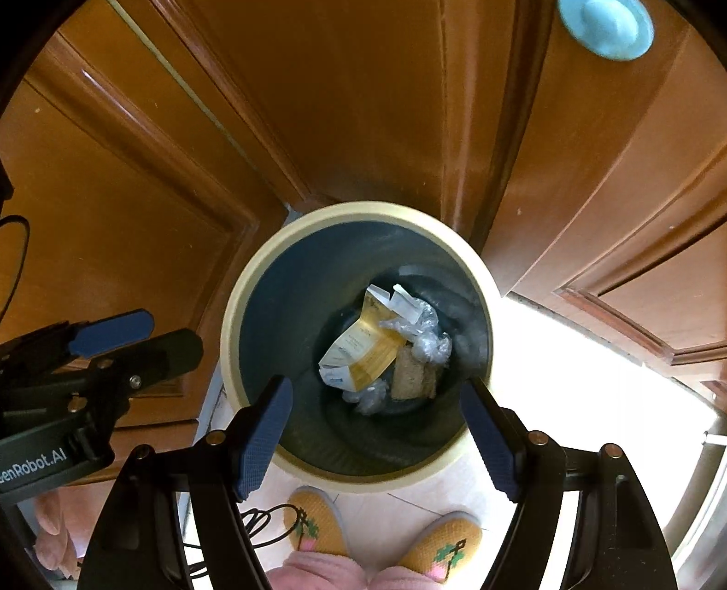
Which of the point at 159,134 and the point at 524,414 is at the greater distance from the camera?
The point at 524,414, I'd say.

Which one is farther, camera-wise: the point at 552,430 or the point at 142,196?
The point at 552,430.

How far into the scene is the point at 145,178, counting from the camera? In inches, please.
I'd say 9.5 inches.

